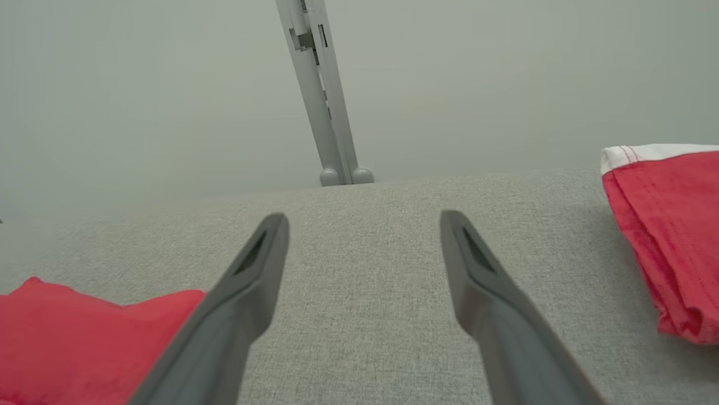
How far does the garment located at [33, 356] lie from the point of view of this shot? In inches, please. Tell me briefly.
The garment located at [33, 356] sits 8.6 in from the camera.
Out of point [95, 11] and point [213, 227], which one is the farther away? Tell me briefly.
Comparing point [213, 227] and point [95, 11], the more distant object is point [95, 11].
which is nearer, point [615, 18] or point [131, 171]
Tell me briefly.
Between point [615, 18] and point [131, 171], the lens is nearest to point [615, 18].
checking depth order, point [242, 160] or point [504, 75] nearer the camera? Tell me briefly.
Of point [242, 160] and point [504, 75], nearest the camera position is point [504, 75].
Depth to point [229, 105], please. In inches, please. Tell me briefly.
In camera coordinates, point [229, 105] has a depth of 28.6 in.
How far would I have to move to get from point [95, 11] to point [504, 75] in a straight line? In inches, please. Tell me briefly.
The Euclidean distance from point [95, 11] to point [504, 75] measures 28.8 in.
